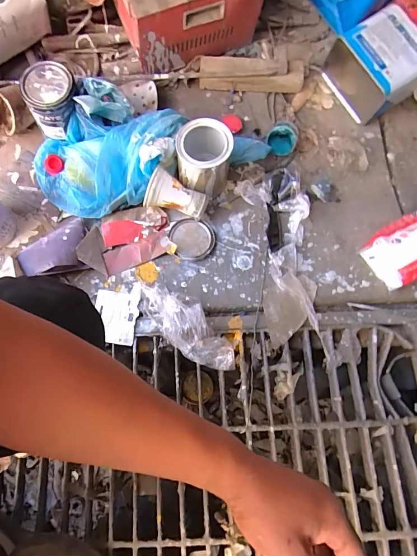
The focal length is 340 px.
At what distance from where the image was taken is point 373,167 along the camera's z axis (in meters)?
0.811

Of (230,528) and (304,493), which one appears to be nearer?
(304,493)

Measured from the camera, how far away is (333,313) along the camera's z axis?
695mm

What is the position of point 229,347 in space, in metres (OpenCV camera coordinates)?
(0.036, 0.127, 0.621)

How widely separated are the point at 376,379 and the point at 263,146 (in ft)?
1.726

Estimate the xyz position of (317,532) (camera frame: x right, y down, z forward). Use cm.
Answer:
(9.0, 21.4, 29.0)

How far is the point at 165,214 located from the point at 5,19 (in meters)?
0.526

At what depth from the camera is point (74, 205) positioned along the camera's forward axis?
0.688 m

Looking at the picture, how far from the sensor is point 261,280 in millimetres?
702

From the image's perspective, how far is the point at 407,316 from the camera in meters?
0.704

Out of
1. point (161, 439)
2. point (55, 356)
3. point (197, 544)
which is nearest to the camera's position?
point (55, 356)

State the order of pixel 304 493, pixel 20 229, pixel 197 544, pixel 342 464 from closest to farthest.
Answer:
pixel 304 493, pixel 197 544, pixel 342 464, pixel 20 229

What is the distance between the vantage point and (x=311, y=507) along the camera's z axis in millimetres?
300

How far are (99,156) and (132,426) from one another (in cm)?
59.8

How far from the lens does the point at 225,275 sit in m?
0.704

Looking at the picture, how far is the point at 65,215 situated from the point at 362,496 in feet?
2.560

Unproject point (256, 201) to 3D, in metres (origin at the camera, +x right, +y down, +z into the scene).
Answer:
(0.102, -0.171, 0.761)

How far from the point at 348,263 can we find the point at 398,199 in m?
0.205

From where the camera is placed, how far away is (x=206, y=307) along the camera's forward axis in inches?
26.74

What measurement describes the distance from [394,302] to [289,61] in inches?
23.31

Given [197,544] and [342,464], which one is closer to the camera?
[197,544]

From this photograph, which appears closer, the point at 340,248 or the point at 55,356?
the point at 55,356

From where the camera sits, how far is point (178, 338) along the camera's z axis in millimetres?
635
